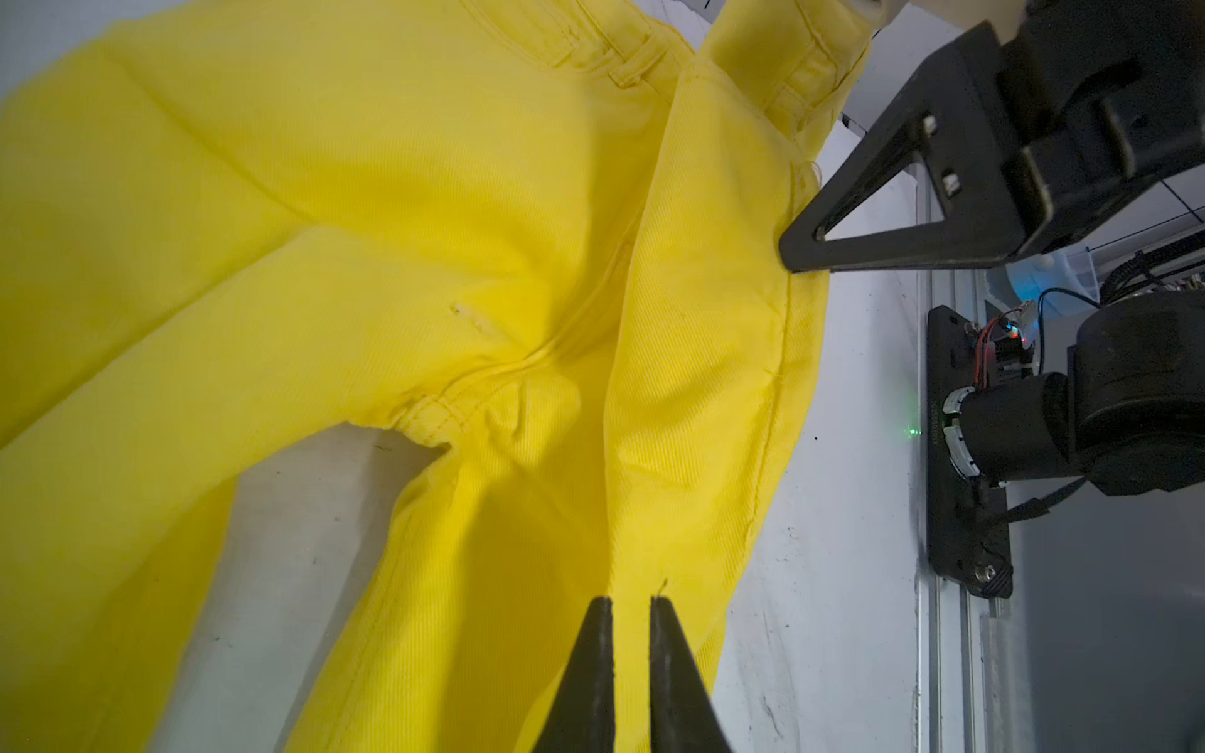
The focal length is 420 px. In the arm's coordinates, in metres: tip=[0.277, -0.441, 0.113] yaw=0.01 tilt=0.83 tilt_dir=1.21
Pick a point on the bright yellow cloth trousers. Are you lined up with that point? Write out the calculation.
Bright yellow cloth trousers: at (437, 221)
Going straight down, the gripper lands at: (538, 578)
Error right in the image ≈ -0.049 m
Error up in the image ≈ 0.129 m
Image right, in the arm's axes = (cos(yaw), sin(yaw)) = (cos(0.01), sin(0.01)) = (1.000, 0.010)
Image up, in the arm's axes = (-sin(yaw), cos(yaw)) = (-0.010, 1.000)
Move = error right * image right + error up * image up = -0.049 * (1.000, 0.010) + 0.129 * (-0.010, 1.000) = (-0.050, 0.129) m
Target = tip + move = (0.277, -0.441) + (-0.050, 0.129) = (0.227, -0.312) m
Length of the move = sqrt((-0.050)^2 + 0.129^2) = 0.138 m
Lined up (within 0.02 m)? 0.138 >= 0.02, so no
